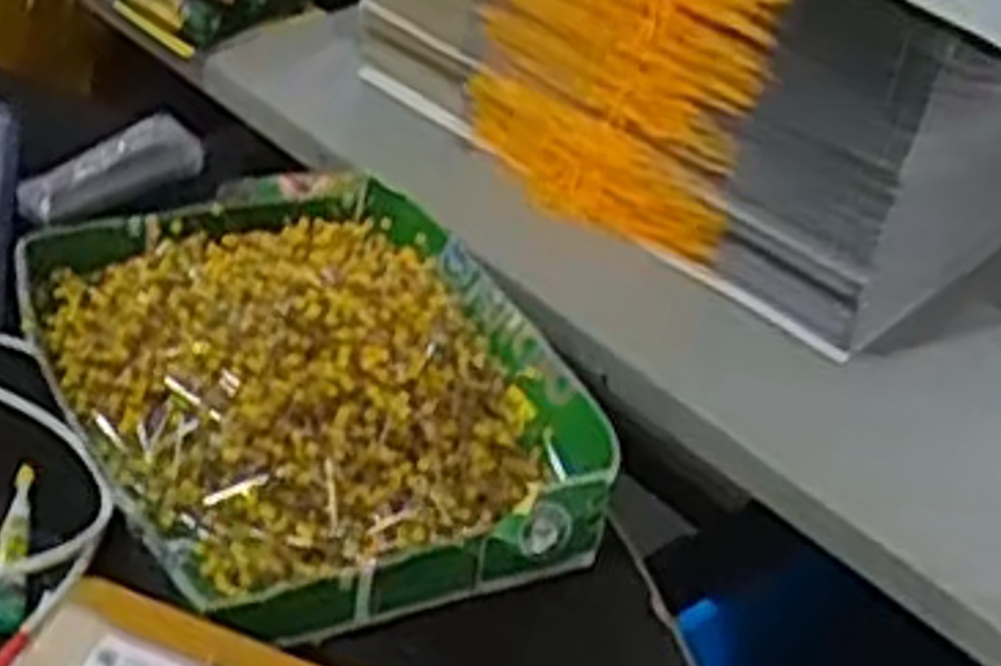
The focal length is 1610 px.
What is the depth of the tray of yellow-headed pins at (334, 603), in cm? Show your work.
Endpoints: (117, 509), (581, 380)
True size ≈ 21.4 cm
Size in pixels = sqrt((581 - 117)^2 + (509 - 380)^2) = 482 px
Depth = focal length * true size / size in pixels = 1610 * 21.4 / 482 = 71.5 cm
